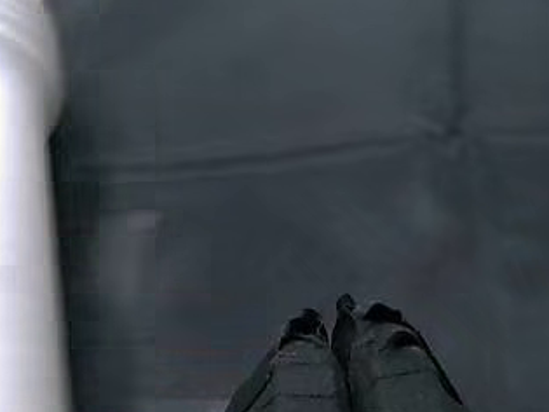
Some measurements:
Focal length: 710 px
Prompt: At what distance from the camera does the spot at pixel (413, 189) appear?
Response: 0.162 m

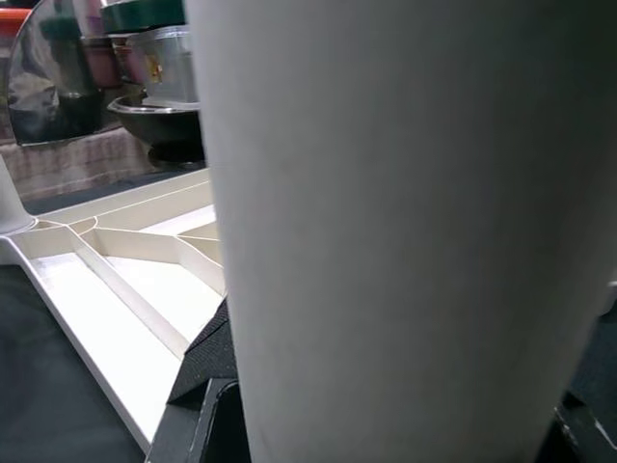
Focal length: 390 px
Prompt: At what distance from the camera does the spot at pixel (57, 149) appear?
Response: 0.919 m

